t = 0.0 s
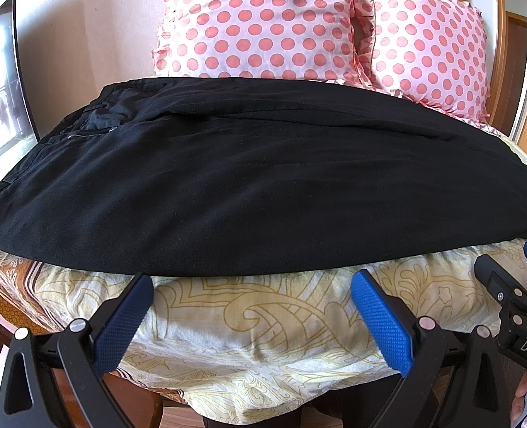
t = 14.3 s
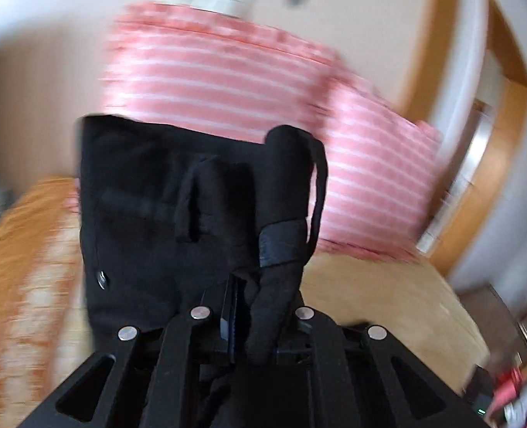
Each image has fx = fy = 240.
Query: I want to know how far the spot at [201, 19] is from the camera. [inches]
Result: 14.2 inches
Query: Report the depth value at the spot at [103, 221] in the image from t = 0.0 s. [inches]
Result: 5.2 inches
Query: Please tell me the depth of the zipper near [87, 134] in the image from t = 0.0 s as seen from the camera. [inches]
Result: 9.9 inches
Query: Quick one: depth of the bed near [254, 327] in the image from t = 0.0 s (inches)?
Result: 3.9 inches
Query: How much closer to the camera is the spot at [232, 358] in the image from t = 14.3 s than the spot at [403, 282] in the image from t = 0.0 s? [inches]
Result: 1.9 inches
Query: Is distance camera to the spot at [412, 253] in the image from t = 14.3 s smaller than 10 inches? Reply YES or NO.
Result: NO
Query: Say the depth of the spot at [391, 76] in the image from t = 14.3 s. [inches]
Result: 20.7 inches
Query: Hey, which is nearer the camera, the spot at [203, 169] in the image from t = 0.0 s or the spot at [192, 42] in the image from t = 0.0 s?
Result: The spot at [203, 169] in the image from t = 0.0 s
